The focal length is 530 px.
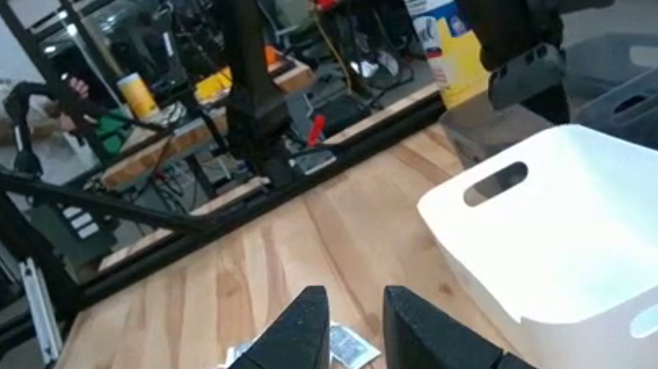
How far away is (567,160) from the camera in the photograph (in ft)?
1.37

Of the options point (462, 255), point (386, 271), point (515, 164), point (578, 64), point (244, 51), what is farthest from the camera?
point (244, 51)

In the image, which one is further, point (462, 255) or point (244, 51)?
point (244, 51)

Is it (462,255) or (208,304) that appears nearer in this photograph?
(462,255)

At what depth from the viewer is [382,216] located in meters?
0.61

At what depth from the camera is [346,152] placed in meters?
0.80

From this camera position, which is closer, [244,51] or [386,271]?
[386,271]

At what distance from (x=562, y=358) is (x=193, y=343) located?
0.39 m

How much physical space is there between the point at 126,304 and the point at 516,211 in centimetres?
54.4

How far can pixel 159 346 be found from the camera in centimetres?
56.9

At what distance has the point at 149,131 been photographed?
6.583ft

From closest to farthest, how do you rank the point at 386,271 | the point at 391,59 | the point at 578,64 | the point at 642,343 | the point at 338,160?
the point at 642,343 → the point at 386,271 → the point at 578,64 → the point at 338,160 → the point at 391,59

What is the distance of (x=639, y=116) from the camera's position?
45.3cm

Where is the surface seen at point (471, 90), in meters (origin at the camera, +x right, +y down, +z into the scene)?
(0.177, -0.116, 0.680)

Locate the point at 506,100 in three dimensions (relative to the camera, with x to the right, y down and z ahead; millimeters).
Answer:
(135, -63, 415)

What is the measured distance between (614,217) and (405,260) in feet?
0.60

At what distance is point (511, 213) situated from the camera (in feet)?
1.40

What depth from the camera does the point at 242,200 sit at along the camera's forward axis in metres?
0.83

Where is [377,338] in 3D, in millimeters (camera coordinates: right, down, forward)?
(39, 124, 421)

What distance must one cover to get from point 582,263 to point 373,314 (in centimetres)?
17.0

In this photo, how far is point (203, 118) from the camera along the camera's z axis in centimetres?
185.6

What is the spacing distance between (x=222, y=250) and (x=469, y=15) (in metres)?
0.45

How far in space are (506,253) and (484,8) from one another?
19.6 cm
